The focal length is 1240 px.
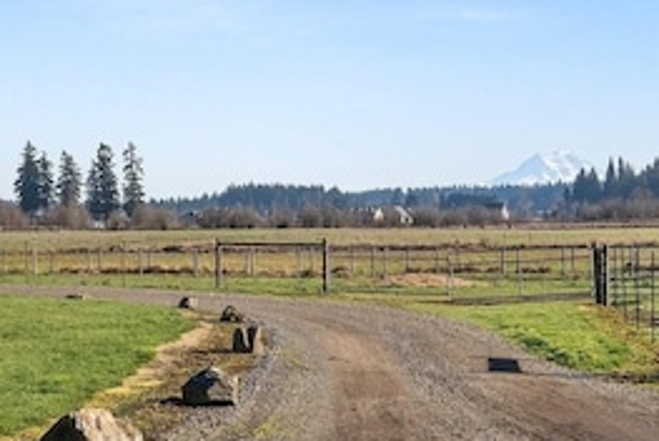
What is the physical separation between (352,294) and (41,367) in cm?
2181

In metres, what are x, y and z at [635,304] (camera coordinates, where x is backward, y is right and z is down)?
(-31.19, 7.72, 2.13)

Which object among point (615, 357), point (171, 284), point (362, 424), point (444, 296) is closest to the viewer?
point (362, 424)

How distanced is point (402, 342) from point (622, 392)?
7.64m

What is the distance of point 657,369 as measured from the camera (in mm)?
18634

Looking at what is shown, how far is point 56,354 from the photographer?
21.1 meters

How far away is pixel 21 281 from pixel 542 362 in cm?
3344

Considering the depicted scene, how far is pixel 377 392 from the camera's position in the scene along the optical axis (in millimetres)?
16951

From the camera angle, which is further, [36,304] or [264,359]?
[36,304]

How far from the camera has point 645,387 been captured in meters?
17.0

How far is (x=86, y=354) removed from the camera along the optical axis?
21.3m

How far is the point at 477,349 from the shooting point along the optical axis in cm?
2222

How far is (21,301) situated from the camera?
3546 cm

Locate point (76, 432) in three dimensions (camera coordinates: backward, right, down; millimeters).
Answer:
(-11262, -2287, 1916)

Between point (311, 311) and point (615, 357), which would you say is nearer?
point (615, 357)

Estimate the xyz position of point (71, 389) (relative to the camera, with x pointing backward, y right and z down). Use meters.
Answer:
(-17.11, -3.55, 2.33)

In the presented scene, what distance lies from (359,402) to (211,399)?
1.91 m

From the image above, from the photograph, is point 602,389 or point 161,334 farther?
point 161,334

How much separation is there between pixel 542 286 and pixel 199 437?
31.5 meters

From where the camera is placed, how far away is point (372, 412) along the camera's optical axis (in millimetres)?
15140

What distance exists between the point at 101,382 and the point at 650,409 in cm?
782

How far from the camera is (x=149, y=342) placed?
23828 millimetres

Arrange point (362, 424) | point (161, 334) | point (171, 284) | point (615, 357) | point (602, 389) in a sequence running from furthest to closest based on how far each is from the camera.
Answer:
point (171, 284)
point (161, 334)
point (615, 357)
point (602, 389)
point (362, 424)
